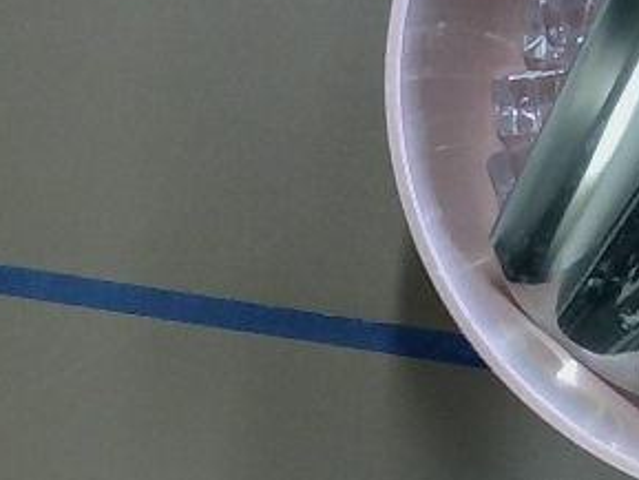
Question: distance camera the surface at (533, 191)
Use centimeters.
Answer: Roughly 26.1cm.

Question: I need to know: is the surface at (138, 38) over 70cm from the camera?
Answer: No

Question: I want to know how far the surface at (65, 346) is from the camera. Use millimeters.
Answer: Roughly 356mm.

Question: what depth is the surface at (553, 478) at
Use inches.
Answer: It's about 12.5in away.

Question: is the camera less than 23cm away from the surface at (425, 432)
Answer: No

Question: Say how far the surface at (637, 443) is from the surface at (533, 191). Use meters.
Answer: Roughly 0.069m in a straight line.

